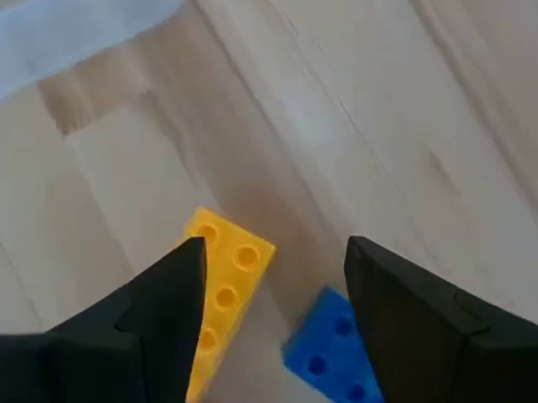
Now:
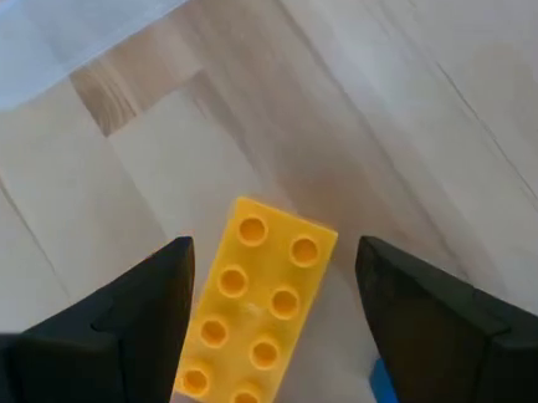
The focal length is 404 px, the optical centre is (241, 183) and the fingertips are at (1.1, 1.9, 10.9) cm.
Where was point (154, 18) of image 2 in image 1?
[116, 41]
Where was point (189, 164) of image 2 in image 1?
[136, 170]
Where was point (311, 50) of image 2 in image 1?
[243, 84]
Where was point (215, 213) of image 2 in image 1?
[160, 219]
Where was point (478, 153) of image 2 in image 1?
[369, 175]
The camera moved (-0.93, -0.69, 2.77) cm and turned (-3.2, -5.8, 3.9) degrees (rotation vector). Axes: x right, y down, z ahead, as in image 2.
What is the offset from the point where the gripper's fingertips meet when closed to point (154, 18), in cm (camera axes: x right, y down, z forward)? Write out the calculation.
Same point in image 1: (116, 41)
Lens distortion: small
Corrected for the turn = (116, 41) rotated by (3.2, 5.8, -3.9) degrees = (148, 27)
Shift in y = 27 - 18 = 9 px, too small to triangulate
Estimated depth ~ 14.5 cm
Right of the camera = (x - centre x) * depth / focal length = (154 - 241) * 14.5 / 404 = -3.1 cm
Down from the camera = (y - centre y) * depth / focal length = (18 - 183) * 14.5 / 404 = -5.9 cm
From the fingertips = (right, down, depth) - fingertips = (-3.1, -5.9, 14.5) - (1.1, 1.9, 10.9) = (-4.2, -7.8, 3.6) cm
Between the fingers? no
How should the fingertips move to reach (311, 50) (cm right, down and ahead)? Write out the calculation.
Same point in image 1: (243, 84)
Lens distortion: small
Corrected for the turn = (243, 84) rotated by (3.2, 5.8, -3.9) degrees = (277, 58)
Shift in x = 277 - 311 = -34 px
Pixels from centre = 277 - 241 = 36 px
Depth = (focal length * move right - pixels from centre * move ahead) / shift = (404 * (-0.93) - 36 * 2.77) / (-34) = (-375.72 - 99.72) / (-34) = -475.44 / (-34) = 14.0 cm
Right of the camera = (x - centre x) * depth / focal length = (311 - 241) * 14.0 / 404 = 2.4 cm
Down from the camera = (y - centre y) * depth / focal length = (50 - 183) * 14.0 / 404 = -4.6 cm
From the fingertips = (right, down, depth) - fingertips = (2.4, -4.6, 14.0) - (1.1, 1.9, 10.9) = (1.3, -6.5, 3.1) cm
Between the fingers? no
